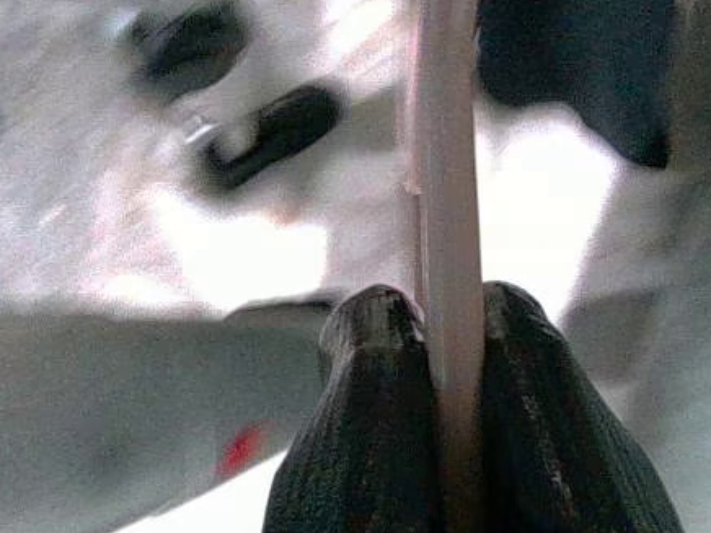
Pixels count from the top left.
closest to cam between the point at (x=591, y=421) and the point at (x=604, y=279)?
the point at (x=591, y=421)
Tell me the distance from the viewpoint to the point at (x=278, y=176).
It's about 0.753 m away.
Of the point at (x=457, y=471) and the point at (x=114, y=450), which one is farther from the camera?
the point at (x=114, y=450)
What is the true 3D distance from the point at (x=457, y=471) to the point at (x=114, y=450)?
Looks like 0.164 m.
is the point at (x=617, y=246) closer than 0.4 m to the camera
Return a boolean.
False
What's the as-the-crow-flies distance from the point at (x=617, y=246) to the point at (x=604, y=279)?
I get 0.038 m.
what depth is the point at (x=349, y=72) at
It's about 0.750 m away.
